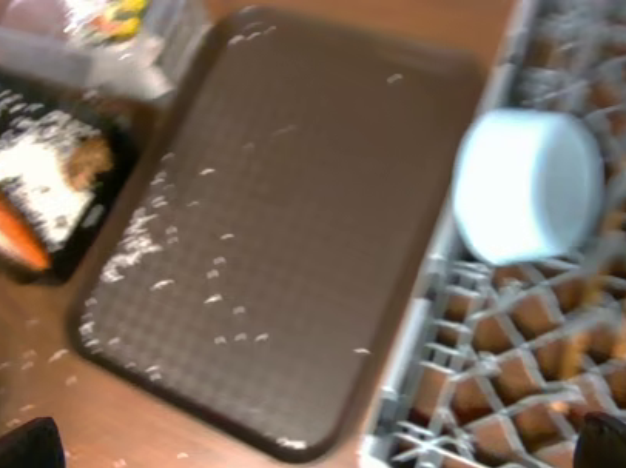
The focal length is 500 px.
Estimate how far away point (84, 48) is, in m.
0.461
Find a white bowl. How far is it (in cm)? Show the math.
Position in the image: (529, 163)
Endpoints: (527, 110), (527, 259)
Apparent span = 259 - 110 = 149 px
Actual span ≈ 10.1 cm
Depth = focal length * actual span / apparent span = 500 * 10.1 / 149 = 33.9 cm
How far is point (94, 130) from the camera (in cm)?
54.7
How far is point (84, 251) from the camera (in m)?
0.506
